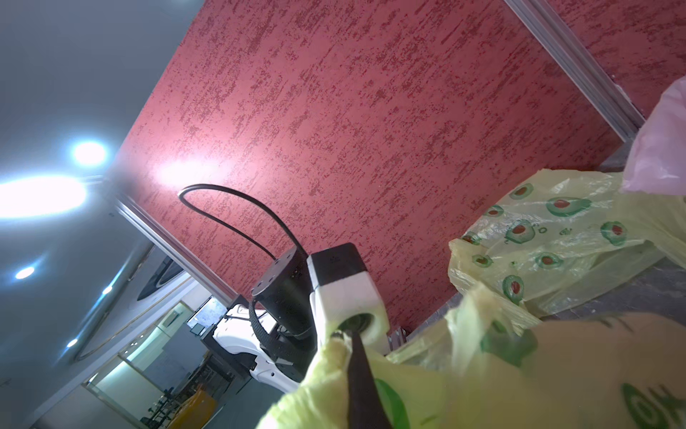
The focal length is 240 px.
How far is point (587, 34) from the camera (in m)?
0.50
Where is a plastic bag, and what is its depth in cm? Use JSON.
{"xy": [546, 247], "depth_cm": 46.6}
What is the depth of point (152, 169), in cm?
68.5
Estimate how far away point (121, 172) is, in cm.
69.5
